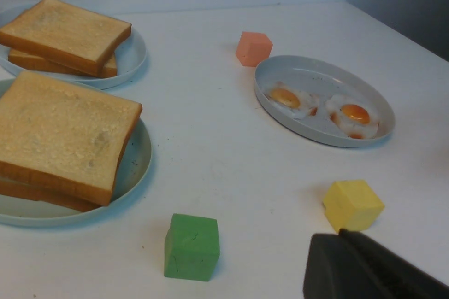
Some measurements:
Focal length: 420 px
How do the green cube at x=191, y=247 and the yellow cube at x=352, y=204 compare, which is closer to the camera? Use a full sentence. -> The green cube at x=191, y=247 and the yellow cube at x=352, y=204 differ in depth, and the closer of them is the green cube.
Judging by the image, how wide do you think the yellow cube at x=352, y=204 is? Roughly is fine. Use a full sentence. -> To grasp the yellow cube at x=352, y=204, the gripper must open about 47 mm.
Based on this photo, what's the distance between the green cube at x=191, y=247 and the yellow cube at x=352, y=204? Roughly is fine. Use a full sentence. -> The direct distance between the green cube at x=191, y=247 and the yellow cube at x=352, y=204 works out to 161 mm.
